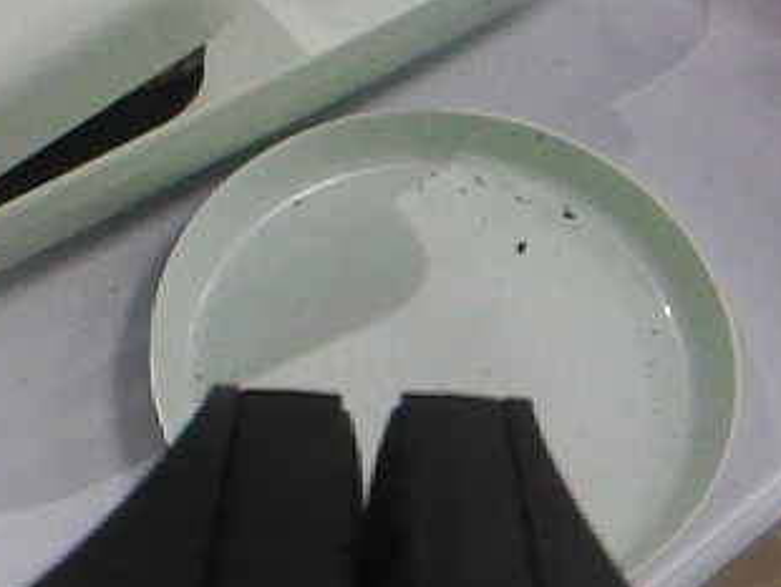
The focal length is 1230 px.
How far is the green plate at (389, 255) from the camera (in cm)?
39.4
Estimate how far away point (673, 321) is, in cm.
41.2
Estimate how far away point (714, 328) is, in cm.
40.0
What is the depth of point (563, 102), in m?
0.476
